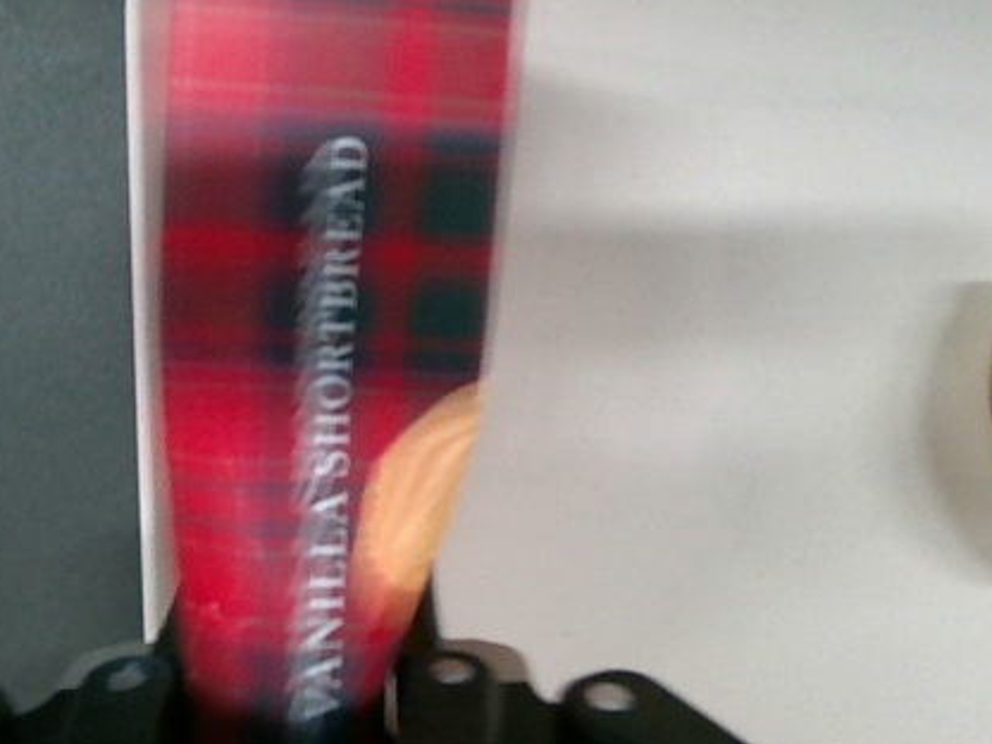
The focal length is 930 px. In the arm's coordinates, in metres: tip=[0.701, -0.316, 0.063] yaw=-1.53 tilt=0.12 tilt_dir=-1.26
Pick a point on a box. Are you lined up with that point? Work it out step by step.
Box: pixel (330, 351)
Going straight down, the gripper lands at: (302, 589)
Error right in the picture ≈ 0.002 m
Error up in the picture ≈ 0.052 m
Picture right, in the arm's axes = (cos(yaw), sin(yaw)) = (cos(-1.53), sin(-1.53)) = (0.041, -0.999)
Picture up, in the arm's axes = (-sin(yaw), cos(yaw)) = (0.999, 0.041)
Move = error right × picture right + error up × picture up = 0.002 × (0.041, -0.999) + 0.052 × (0.999, 0.041) = (0.052, 0.000) m
Goal = tip + move = (0.701, -0.316) + (0.052, 0.000) = (0.753, -0.316) m
Distance to move = √(0.052² + 0.000²) = 0.052 m
Lined up (within 0.02 m)? 0.052 ≥ 0.02, so no
